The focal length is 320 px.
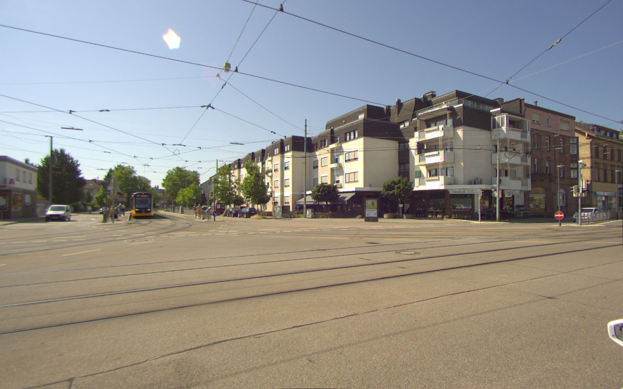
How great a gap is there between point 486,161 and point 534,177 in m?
9.58

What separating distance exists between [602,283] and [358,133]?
36.9 meters

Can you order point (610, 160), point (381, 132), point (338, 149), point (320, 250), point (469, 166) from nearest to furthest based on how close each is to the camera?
point (320, 250) → point (469, 166) → point (381, 132) → point (338, 149) → point (610, 160)

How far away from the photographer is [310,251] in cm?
1019

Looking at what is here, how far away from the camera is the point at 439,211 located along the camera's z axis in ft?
124

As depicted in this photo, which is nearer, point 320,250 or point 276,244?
point 320,250

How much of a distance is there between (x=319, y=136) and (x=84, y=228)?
3497cm

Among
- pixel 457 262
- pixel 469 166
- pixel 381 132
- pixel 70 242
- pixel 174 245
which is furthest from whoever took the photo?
pixel 381 132

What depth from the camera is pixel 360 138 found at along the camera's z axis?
136 feet

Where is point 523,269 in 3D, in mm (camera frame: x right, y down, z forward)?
(4766, 1597, 7251)

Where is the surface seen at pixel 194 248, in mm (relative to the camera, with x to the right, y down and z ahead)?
(-4014, 1660, 10717)

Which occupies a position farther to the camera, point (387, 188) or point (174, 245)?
point (387, 188)

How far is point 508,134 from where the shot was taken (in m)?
37.0

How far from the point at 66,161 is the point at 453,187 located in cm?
8661

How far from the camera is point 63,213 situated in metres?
38.0

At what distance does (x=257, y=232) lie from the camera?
17134mm

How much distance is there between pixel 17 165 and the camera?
134ft

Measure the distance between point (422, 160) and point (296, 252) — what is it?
103ft

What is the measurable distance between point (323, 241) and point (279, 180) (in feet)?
138

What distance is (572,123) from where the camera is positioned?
52.8 metres

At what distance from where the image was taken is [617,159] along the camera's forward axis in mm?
57639

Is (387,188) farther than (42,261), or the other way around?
(387,188)

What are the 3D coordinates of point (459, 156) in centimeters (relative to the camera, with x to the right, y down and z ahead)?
(1625, -434, 3568)
